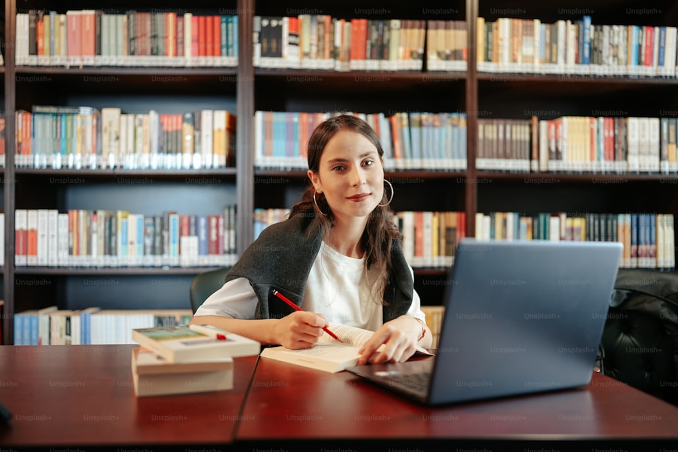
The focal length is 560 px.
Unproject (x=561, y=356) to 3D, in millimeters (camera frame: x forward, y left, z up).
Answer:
(878, -348, -205)

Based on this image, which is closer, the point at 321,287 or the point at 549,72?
the point at 321,287

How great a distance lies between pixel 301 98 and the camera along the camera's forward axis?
291cm

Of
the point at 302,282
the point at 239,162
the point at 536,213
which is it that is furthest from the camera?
the point at 536,213

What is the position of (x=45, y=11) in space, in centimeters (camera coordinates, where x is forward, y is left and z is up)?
(263, 138, 101)

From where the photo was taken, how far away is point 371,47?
2.56 metres

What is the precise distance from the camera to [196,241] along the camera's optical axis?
257cm

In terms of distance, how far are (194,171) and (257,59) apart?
0.58 m

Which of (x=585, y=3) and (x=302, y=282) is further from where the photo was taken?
(x=585, y=3)

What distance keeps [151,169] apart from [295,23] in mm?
926

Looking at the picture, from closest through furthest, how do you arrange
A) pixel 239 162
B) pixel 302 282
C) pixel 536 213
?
pixel 302 282 → pixel 239 162 → pixel 536 213

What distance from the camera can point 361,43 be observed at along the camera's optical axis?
256cm

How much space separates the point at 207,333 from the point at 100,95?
2.27 metres

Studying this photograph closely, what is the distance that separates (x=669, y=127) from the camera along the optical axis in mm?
2650

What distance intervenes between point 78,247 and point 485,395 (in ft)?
7.31

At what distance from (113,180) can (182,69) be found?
0.71 m

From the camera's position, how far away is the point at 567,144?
2.63 m

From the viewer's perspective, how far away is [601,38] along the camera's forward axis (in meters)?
2.63

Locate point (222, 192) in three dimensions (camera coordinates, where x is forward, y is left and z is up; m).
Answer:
(2.87, 0.60, 0.17)

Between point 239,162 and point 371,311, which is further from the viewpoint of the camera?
point 239,162

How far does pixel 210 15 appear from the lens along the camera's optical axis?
113 inches

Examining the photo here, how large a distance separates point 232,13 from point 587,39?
1.73 m

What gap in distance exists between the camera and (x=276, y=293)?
1.41m
